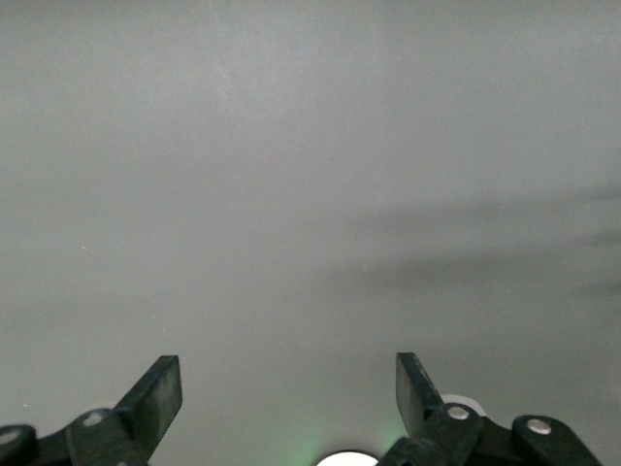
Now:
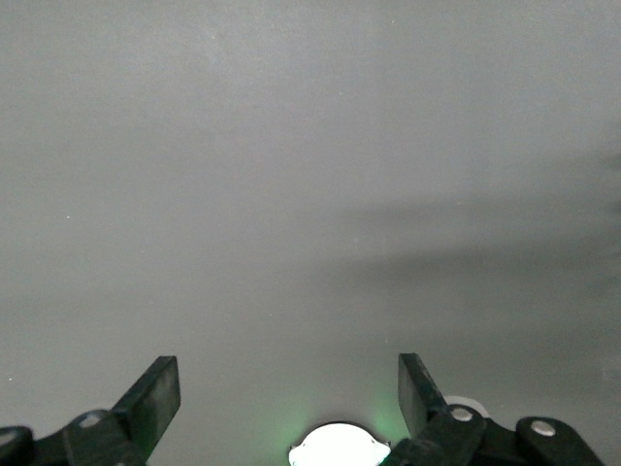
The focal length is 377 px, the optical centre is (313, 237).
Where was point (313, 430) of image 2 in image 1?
[324, 457]
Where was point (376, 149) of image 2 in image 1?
[385, 180]
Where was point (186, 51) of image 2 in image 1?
[199, 89]
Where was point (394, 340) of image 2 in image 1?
hidden
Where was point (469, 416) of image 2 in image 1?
on the gripper
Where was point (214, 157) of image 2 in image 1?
[226, 190]
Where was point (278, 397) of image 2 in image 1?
[289, 424]
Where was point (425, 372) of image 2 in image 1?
on the gripper
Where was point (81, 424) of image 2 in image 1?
on the gripper
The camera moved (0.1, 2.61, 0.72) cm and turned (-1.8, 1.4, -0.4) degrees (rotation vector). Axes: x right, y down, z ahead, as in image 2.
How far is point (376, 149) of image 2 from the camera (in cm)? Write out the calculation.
Same point in image 1: (385, 180)
Lens distortion: small
With the camera's turn undone = (385, 180) rotated by (1.8, -1.4, 0.4) degrees = (376, 169)
Parallax in y = 169 - 149 = 20 px
Pixels from centre = 169 - 237 = -68 px
Depth = (focal length * move down - pixels from centre * move ahead) / parallax = (377 * 2.61 - (-68) * 0.72) / 20 = (983.97 - (-48.96)) / 20 = 1032.93 / 20 = 51.6 cm
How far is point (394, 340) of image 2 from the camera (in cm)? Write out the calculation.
Same point in image 1: hidden, so can't triangulate
Depth by eye: about 60.5 cm
